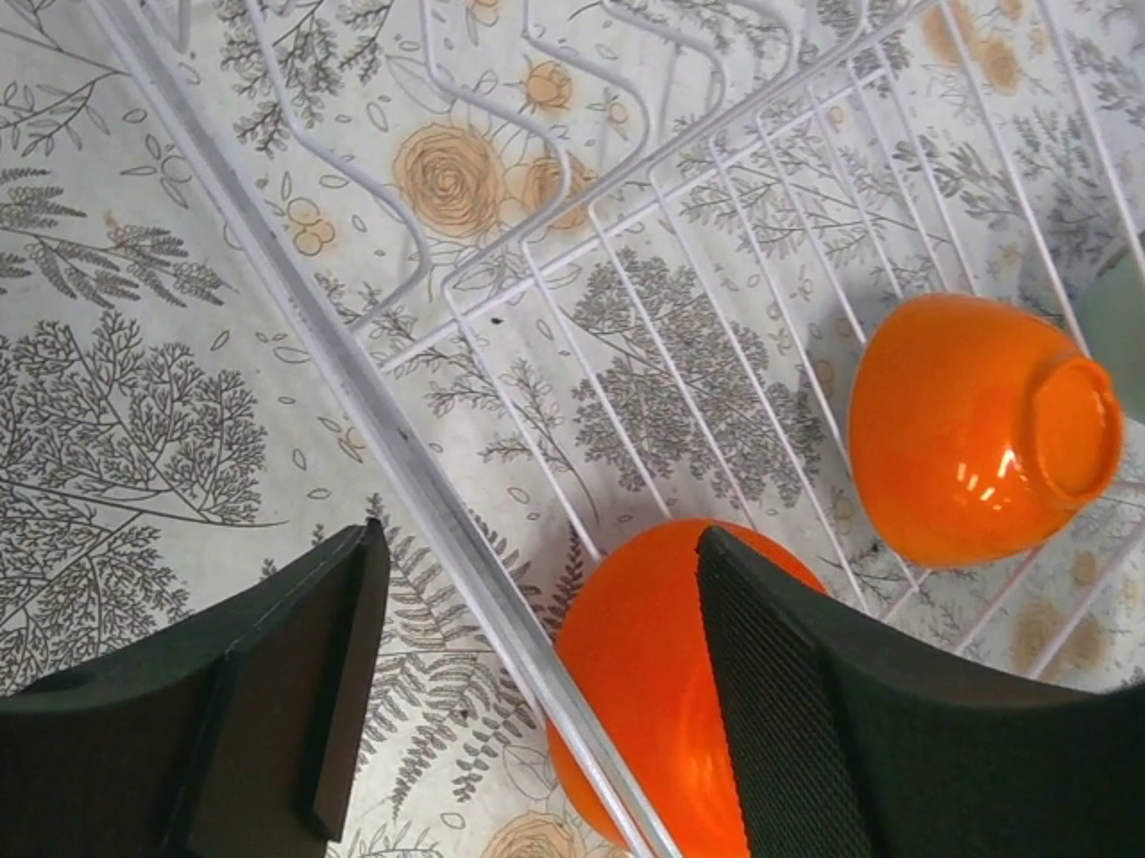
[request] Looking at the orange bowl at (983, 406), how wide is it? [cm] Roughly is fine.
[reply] It's about 10 cm across.
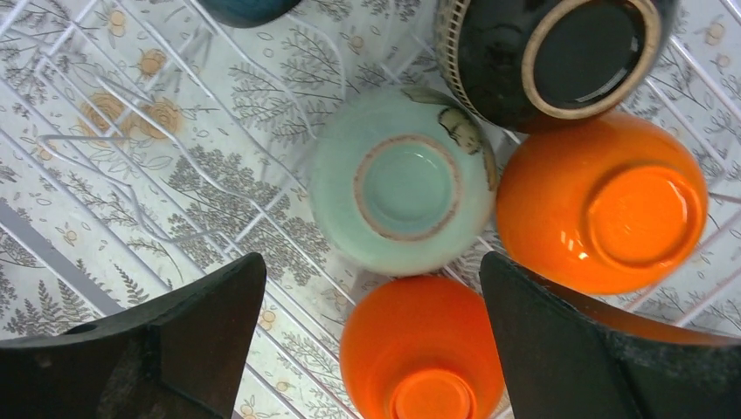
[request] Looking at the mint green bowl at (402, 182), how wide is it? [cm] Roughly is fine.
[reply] It's about 10 cm across.
